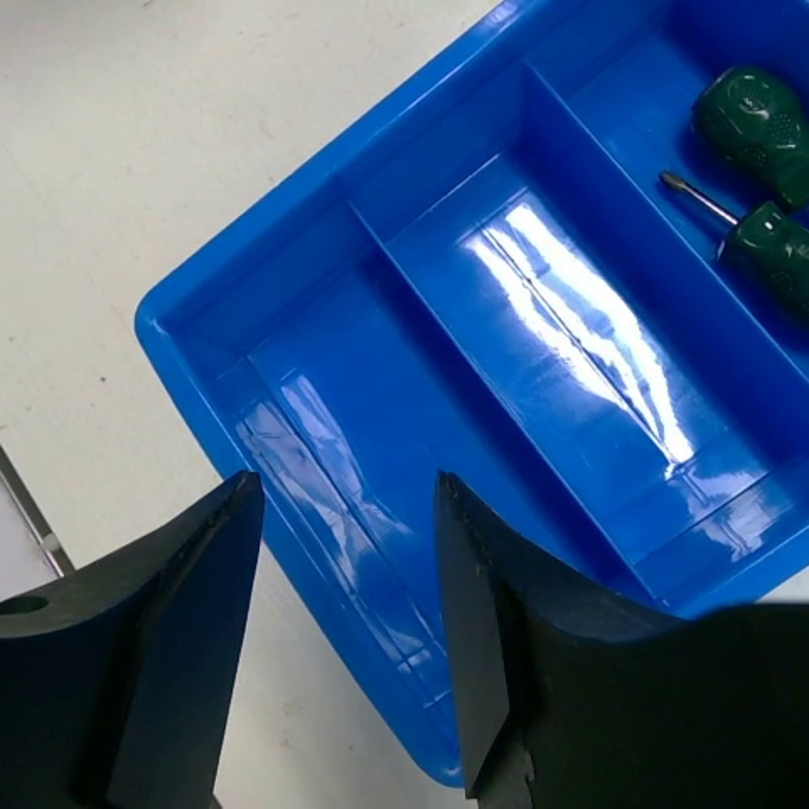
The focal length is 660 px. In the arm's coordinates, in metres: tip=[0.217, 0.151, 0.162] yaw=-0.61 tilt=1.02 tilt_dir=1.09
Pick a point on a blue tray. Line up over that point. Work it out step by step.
Blue tray: at (477, 294)
Where the gripper would land: (425, 490)
Offset right in the image ≈ 0.023 m
Offset up in the image ≈ 0.087 m
Image right, in the arm's axes = (cos(yaw), sin(yaw)) = (cos(-0.61), sin(-0.61)) = (0.820, -0.573)
Image up, in the arm's axes = (-sin(yaw), cos(yaw)) = (0.573, 0.820)
Move = offset right × image right + offset up × image up = 0.023 × (0.820, -0.573) + 0.087 × (0.573, 0.820) = (0.069, 0.058) m
Goal = tip + move = (0.217, 0.151) + (0.069, 0.058) = (0.286, 0.209) m
Distance to move = √(0.069² + 0.058²) = 0.090 m
Already lined up (within 0.02 m)? 0.090 ≥ 0.02, so no
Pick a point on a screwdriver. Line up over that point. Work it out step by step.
Screwdriver: at (750, 117)
Where the gripper would land: (425, 490)
Offset right in the image ≈ 0.128 m
Offset up in the image ≈ 0.142 m
Image right, in the arm's axes = (cos(yaw), sin(yaw)) = (cos(-0.61), sin(-0.61)) = (0.820, -0.573)
Image up, in the arm's axes = (-sin(yaw), cos(yaw)) = (0.573, 0.820)
Move = offset right × image right + offset up × image up = 0.128 × (0.820, -0.573) + 0.142 × (0.573, 0.820) = (0.186, 0.043) m
Goal = tip + move = (0.217, 0.151) + (0.186, 0.043) = (0.403, 0.194) m
Distance to move = √(0.186² + 0.043²) = 0.191 m
Already lined up (within 0.02 m)? 0.191 ≥ 0.02, so no
